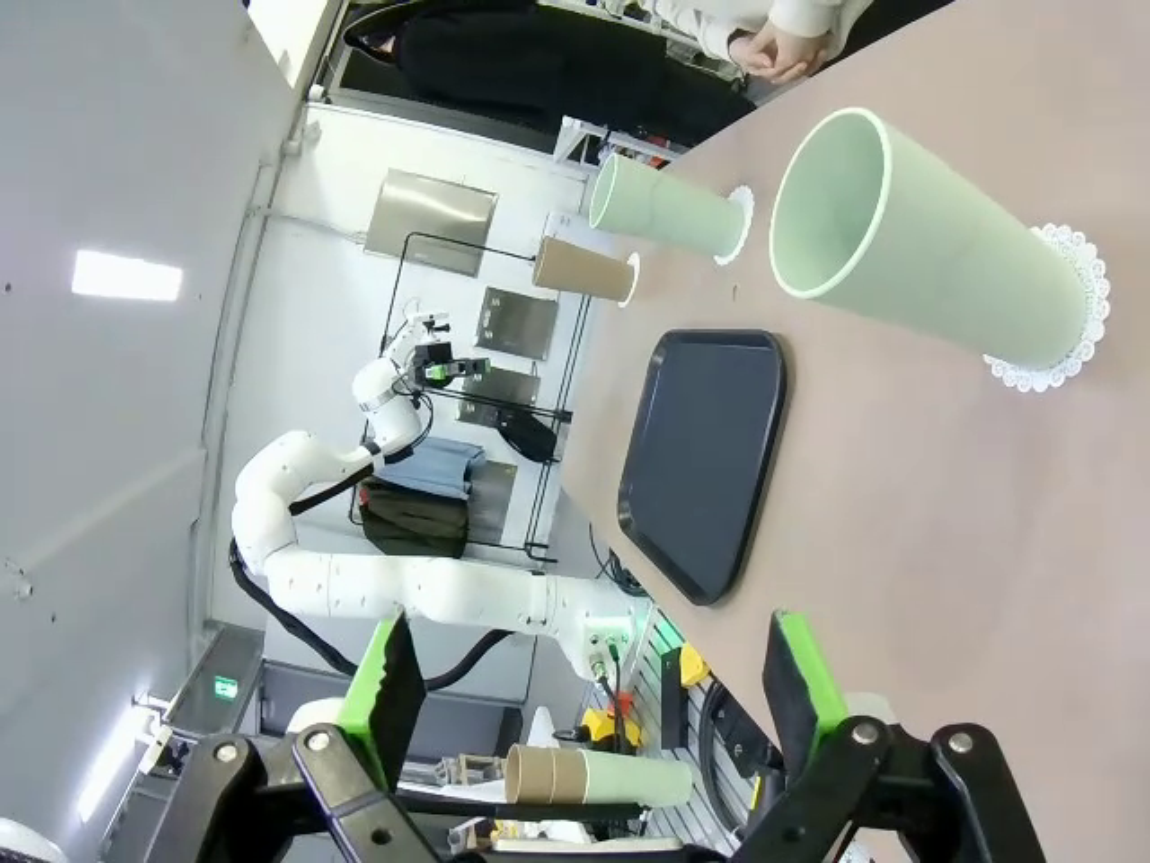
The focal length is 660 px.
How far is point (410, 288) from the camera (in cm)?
401.8
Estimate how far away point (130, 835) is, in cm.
244.0
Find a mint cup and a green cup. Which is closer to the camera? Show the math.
Mint cup: at (884, 234), depth ≈ 21.5 cm
Green cup: at (644, 202), depth ≈ 64.2 cm
Depths: 21.5 < 64.2
Answer: mint cup
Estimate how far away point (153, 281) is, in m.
2.476
